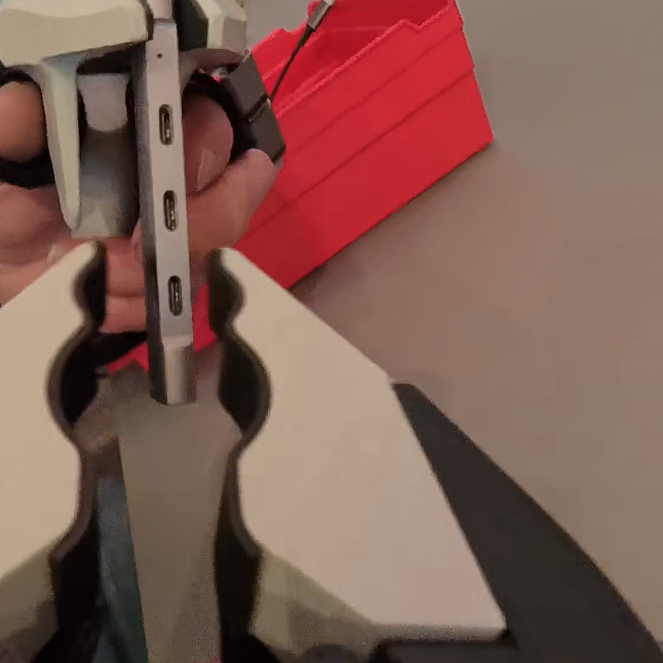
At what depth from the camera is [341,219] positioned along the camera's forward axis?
1.386 ft

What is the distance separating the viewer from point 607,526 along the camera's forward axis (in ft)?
0.770

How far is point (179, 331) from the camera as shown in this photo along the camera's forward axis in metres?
0.135

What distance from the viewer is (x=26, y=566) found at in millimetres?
62

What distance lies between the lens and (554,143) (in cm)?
41.6

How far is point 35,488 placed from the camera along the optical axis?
0.071 metres

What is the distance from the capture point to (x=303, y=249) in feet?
1.381

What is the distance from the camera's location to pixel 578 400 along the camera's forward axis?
10.82 inches
